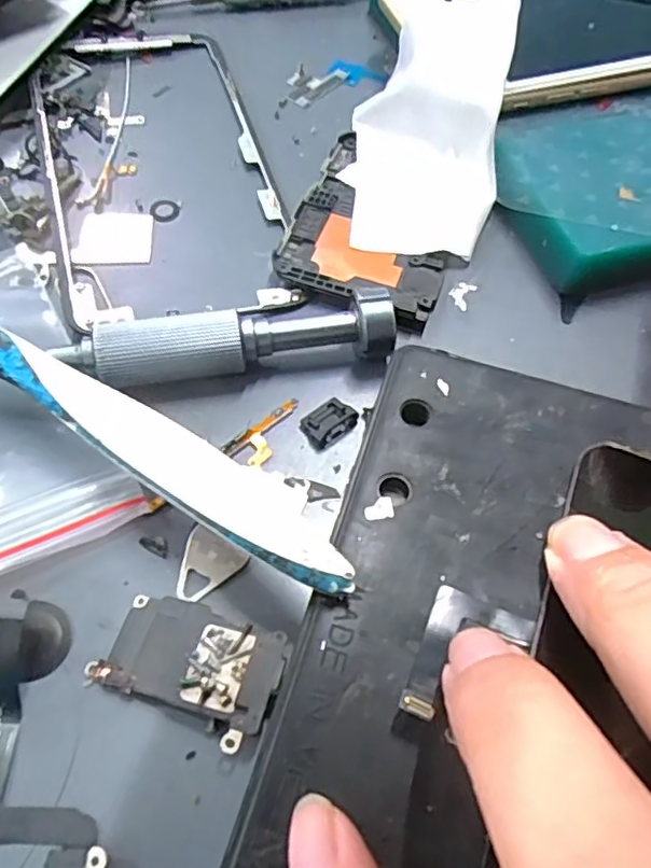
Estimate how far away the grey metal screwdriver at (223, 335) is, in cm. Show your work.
Opposite edges: (52, 356), (395, 315)
Actual size parallel to the image plane: about 8.7 cm
Size in pixels = sqrt((395 - 52)^2 + (356 - 315)^2) = 345 px
Focal length: about 640 px
Depth = focal length * actual size / size in pixels = 640 * 8.7 / 345 = 16.1 cm
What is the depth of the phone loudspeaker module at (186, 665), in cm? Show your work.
Opposite edges: (123, 624), (270, 703)
Actual size parallel to the image plane: about 3.3 cm
Size in pixels = sqrt((270 - 123)^2 + (703 - 624)^2) = 167 px
Depth = focal length * actual size / size in pixels = 640 * 3.3 / 167 = 12.6 cm
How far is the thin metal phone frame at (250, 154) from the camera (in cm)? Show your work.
Opposite edges: (87, 41), (130, 318)
Actual size parallel to the image plane: about 8.9 cm
Size in pixels = sqrt((130 - 87)^2 + (318 - 41)^2) = 280 px
Depth = focal length * actual size / size in pixels = 640 * 8.9 / 280 = 20.3 cm
